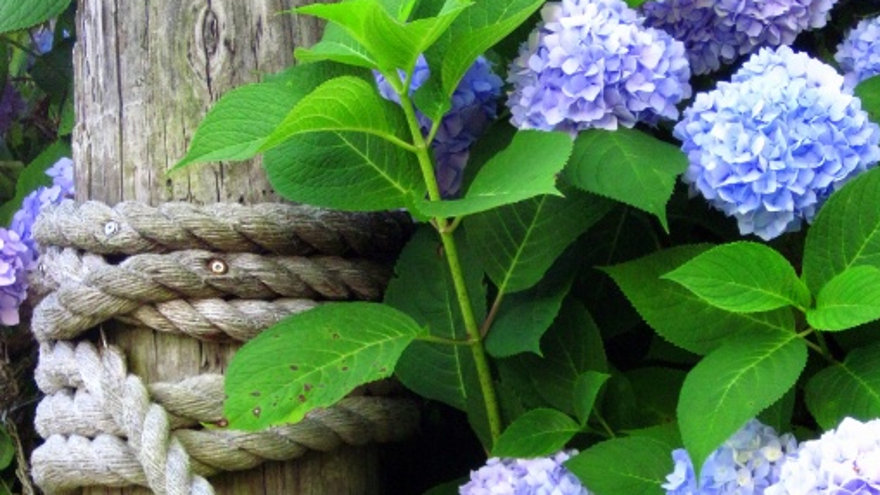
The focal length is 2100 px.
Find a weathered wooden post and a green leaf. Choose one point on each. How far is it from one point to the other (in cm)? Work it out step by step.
Weathered wooden post: pixel (130, 132), depth ~ 166.8 cm
Green leaf: pixel (313, 362), depth ~ 153.2 cm
Gap across the image ~ 23.9 cm
Depth gap = 166.8 - 153.2 = 13.6 cm
Straight-line distance = sqrt(gap across the image**2 + depth gap**2) = sqrt(23.9**2 + 13.6**2) = 27.5 cm
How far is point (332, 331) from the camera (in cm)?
155.0
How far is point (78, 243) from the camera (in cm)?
163.7
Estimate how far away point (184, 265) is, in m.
1.606
